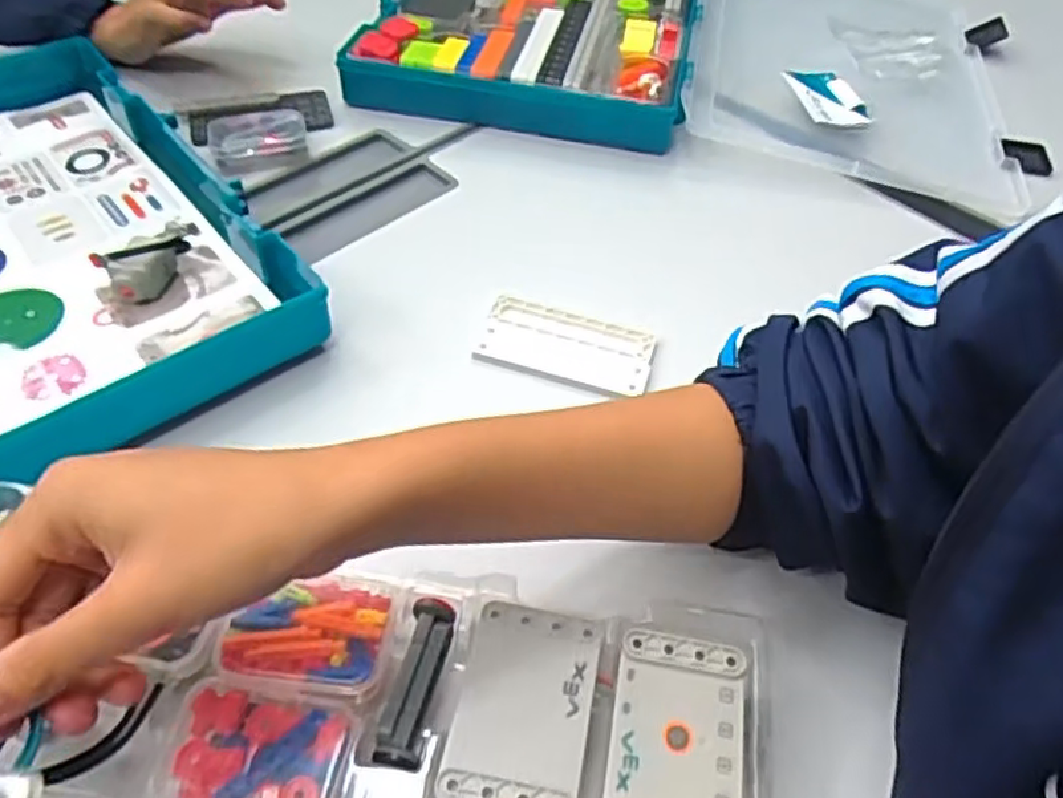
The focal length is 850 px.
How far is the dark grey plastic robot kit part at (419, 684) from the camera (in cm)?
33.3
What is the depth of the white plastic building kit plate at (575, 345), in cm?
49.4
